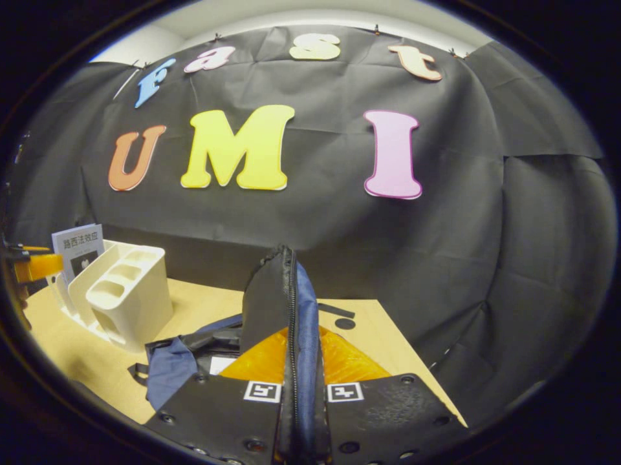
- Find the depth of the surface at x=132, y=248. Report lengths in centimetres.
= 38.7
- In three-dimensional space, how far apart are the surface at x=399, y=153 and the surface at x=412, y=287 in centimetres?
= 45.5
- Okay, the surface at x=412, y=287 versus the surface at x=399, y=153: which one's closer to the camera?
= surface at x=399, y=153
